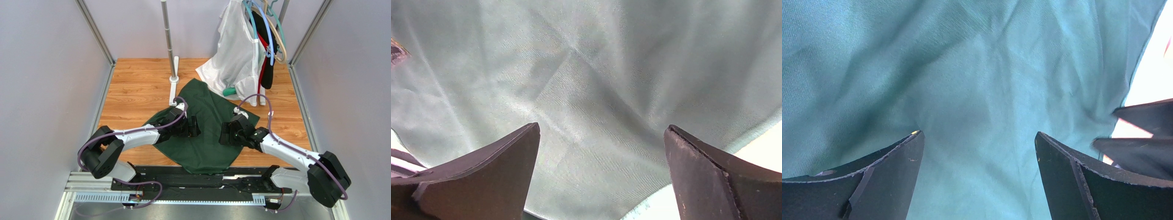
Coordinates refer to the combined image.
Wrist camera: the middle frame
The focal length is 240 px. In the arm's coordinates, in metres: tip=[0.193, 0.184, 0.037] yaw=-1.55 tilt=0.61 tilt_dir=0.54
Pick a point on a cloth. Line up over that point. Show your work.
Cloth: pixel (601, 64)
Spot straight below the gripper: (614, 110)
Error right in the image ≈ -0.009 m
Error up in the image ≈ 0.034 m
Image right, in the arm's axes = (cos(yaw), sin(yaw)) = (cos(-1.55), sin(-1.55)) = (0.021, -1.000)
Image up, in the arm's axes = (-sin(yaw), cos(yaw)) = (1.000, 0.021)
Move = error right × image right + error up × image up = -0.009 × (0.021, -1.000) + 0.034 × (1.000, 0.021) = (0.034, 0.010) m
Goal = tip + move = (0.193, 0.184) + (0.034, 0.010) = (0.227, 0.194) m
Length of the move = √(0.034² + 0.010²) = 0.035 m
Lined up to begin with (within 0.02 m)? 0.035 ≥ 0.02, so no
